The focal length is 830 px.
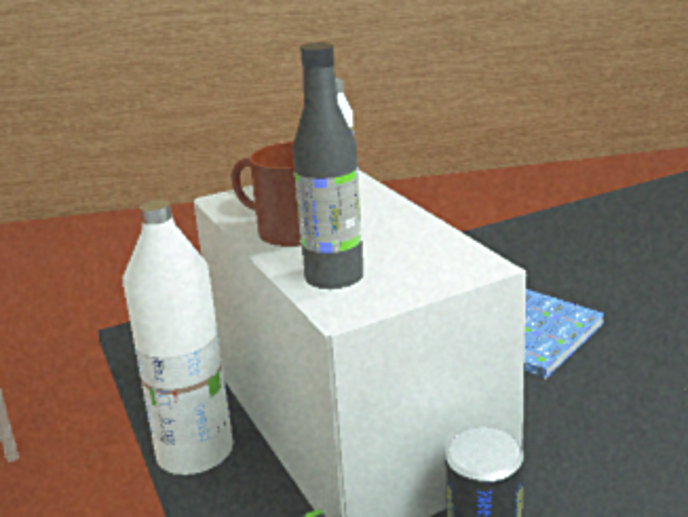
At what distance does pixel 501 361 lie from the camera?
847 millimetres

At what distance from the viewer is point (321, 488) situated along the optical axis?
0.86 metres

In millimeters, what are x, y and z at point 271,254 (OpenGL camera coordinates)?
(-76, 5, -892)

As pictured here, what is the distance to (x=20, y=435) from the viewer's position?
2252mm

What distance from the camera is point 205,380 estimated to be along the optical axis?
934 millimetres

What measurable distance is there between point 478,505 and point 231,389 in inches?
16.93

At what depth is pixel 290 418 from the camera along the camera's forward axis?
2.960ft

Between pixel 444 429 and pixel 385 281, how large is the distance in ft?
0.53

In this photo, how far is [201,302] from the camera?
0.90 meters

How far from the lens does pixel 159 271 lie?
871 mm

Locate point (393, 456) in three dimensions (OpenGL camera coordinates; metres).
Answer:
(0.049, -0.193, -0.825)

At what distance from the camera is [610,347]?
113.0cm

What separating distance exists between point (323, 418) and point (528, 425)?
1.031ft

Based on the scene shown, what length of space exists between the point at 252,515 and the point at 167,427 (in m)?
0.14

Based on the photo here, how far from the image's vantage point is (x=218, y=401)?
96.0 centimetres

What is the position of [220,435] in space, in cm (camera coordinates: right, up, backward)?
(-13.9, -20.0, -97.6)
